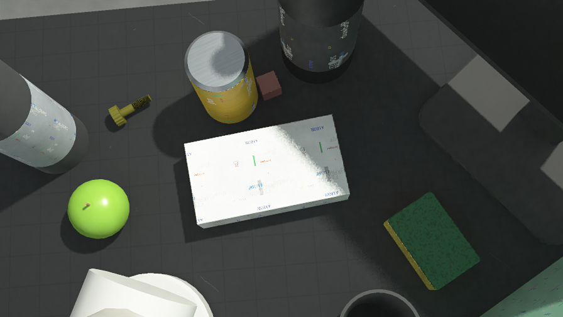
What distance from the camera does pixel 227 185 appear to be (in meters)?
0.634

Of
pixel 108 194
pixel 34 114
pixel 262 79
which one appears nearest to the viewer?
pixel 34 114

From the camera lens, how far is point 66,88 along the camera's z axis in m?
0.712

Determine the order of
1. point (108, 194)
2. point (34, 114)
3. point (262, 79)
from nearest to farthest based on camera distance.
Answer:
point (34, 114) → point (108, 194) → point (262, 79)

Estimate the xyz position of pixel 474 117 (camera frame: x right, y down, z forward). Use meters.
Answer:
(0.224, -0.048, 0.675)

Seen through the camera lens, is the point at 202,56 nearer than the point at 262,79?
Yes

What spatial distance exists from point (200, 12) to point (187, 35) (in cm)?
3.4

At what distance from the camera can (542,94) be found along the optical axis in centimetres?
58.5

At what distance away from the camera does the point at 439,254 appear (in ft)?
2.012

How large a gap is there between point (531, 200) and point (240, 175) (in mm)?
328

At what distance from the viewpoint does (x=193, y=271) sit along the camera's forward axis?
0.658m

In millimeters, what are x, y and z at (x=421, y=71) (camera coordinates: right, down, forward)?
(169, -105, 700)

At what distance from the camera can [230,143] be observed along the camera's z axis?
64.5 centimetres

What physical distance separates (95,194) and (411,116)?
371 mm

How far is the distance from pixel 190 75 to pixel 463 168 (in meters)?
0.327

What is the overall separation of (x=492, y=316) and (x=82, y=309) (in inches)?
15.85

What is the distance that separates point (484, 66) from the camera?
68.8 centimetres

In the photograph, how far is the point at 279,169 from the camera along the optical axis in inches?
25.04

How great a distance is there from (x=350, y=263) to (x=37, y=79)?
1.446 ft

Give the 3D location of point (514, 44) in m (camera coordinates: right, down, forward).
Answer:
(0.225, -0.110, 0.561)

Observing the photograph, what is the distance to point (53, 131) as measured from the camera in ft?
1.977

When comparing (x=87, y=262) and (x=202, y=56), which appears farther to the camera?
(x=87, y=262)

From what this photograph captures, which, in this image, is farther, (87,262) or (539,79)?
(87,262)
